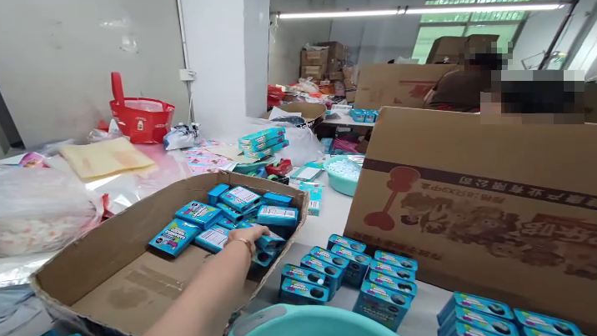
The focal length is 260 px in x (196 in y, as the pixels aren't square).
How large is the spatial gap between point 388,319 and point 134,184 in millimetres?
803

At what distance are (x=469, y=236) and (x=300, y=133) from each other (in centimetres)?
96.4

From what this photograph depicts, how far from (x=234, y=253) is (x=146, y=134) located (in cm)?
90.1

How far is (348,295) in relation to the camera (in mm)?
623

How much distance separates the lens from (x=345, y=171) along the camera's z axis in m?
1.060

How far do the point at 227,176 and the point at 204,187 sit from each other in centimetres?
8.8

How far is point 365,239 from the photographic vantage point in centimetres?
66.2

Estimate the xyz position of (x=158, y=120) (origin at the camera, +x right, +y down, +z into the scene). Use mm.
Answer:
(-588, -265, 1032)

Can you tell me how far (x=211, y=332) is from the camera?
257 mm

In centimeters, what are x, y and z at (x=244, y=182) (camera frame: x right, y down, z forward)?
(-17.6, 5.9, 82.8)

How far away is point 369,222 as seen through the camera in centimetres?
63.0

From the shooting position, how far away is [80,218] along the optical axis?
2.131 ft

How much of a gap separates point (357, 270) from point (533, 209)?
356 mm

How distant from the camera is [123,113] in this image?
963 mm

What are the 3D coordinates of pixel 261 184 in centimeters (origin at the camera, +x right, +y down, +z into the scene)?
(-11.9, 6.6, 81.7)

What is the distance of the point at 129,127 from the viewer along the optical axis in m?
1.005

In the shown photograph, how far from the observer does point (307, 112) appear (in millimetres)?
2048
